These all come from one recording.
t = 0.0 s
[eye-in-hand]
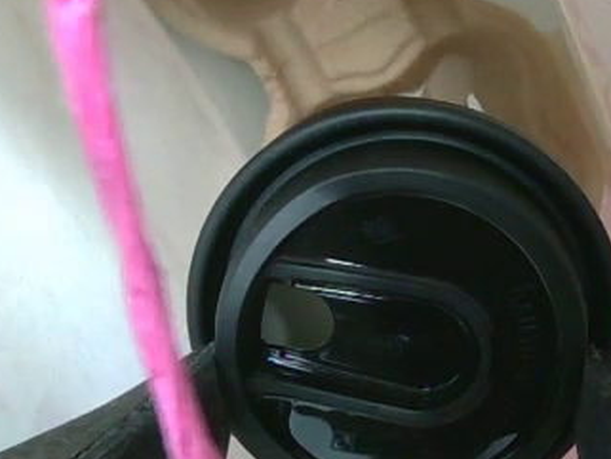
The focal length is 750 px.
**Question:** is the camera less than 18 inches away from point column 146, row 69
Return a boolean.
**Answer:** true

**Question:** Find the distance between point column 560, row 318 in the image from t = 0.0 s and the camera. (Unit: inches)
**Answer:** 5.0 inches

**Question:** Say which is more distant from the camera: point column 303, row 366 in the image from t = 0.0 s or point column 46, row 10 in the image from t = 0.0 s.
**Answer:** point column 46, row 10 in the image from t = 0.0 s

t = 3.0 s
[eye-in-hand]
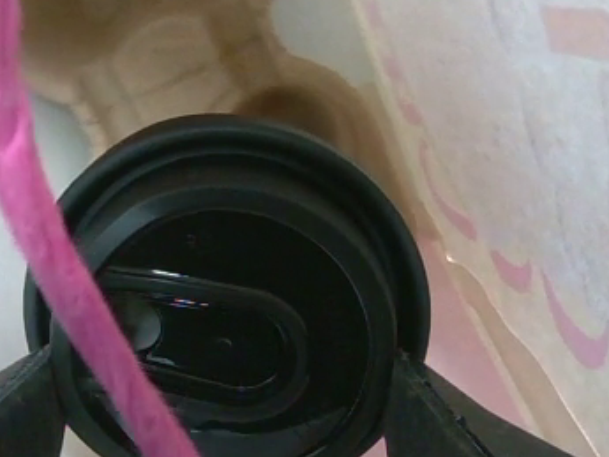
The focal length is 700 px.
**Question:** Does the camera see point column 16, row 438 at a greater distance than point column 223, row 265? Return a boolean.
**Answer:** false

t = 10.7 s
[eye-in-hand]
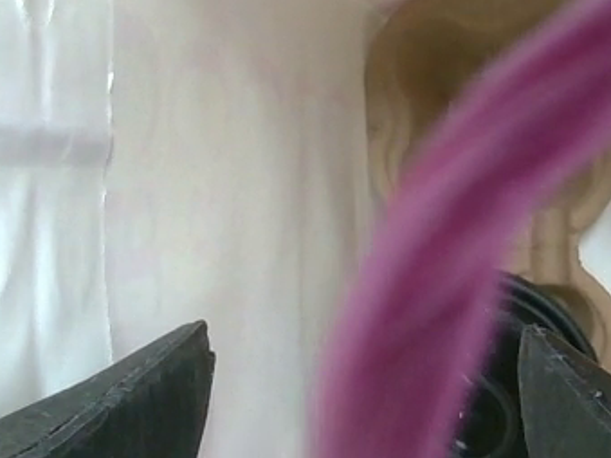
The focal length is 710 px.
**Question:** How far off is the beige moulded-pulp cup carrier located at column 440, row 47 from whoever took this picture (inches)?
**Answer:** 13.1 inches

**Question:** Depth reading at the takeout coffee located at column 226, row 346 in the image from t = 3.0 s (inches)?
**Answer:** 5.3 inches

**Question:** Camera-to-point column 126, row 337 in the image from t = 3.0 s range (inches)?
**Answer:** 5.3 inches

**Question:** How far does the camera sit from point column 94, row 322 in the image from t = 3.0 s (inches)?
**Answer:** 5.1 inches

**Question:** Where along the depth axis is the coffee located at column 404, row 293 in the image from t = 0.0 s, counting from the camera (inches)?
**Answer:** 5.2 inches

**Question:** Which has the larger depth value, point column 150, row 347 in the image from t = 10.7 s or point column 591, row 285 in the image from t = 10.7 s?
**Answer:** point column 591, row 285 in the image from t = 10.7 s

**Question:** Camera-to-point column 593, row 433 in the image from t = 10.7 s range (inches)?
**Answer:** 3.5 inches

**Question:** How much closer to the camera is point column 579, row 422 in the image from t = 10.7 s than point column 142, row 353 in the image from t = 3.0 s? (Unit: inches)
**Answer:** 1.5 inches

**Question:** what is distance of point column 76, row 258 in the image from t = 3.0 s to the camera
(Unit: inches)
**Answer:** 5.0 inches

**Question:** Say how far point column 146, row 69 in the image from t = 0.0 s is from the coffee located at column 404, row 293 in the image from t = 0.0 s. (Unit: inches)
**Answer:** 7.1 inches

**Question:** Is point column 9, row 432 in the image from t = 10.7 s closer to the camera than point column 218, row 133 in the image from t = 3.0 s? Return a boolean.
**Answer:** true

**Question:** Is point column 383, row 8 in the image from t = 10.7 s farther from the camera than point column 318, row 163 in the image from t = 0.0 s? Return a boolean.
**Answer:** true

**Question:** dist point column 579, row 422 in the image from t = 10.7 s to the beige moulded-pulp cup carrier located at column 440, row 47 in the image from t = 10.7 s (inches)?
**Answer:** 10.3 inches

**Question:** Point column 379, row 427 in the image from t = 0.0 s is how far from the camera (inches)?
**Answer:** 5.5 inches

